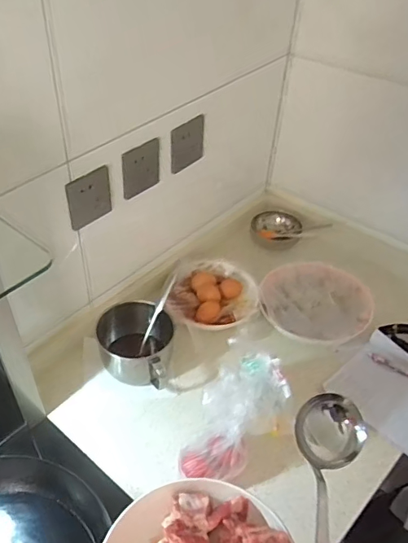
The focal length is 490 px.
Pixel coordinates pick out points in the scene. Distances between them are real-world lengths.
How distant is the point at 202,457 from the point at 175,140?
58.0 cm

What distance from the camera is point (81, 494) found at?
602mm

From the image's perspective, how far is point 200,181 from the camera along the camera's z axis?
1.219 m

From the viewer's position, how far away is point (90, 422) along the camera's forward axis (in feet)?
2.764

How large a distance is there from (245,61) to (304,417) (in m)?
0.842

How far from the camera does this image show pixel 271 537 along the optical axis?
43.8 cm

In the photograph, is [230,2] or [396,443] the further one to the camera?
[230,2]

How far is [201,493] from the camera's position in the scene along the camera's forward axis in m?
0.505

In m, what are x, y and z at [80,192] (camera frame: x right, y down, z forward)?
(-0.206, -0.126, 0.802)

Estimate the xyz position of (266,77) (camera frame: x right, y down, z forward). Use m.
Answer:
(0.128, -0.416, 1.165)

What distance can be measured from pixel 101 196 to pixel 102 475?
467 mm

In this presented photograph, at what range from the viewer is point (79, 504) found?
1.974 feet

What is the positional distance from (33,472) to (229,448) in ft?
0.969

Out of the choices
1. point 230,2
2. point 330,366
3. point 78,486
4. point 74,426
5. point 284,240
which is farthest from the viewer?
point 284,240

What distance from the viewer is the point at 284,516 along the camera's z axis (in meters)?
0.722

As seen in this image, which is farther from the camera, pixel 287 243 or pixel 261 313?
pixel 287 243

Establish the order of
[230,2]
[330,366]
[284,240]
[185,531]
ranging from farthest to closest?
[284,240]
[230,2]
[330,366]
[185,531]

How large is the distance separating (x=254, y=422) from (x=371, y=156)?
0.756 m

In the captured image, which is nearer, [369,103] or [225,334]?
[225,334]

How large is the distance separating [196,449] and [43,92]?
585 mm

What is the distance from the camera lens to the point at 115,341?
0.899 m

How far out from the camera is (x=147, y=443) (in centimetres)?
82.0

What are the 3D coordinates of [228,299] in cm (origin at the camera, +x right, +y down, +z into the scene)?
(4.8, 6.8, 107.6)
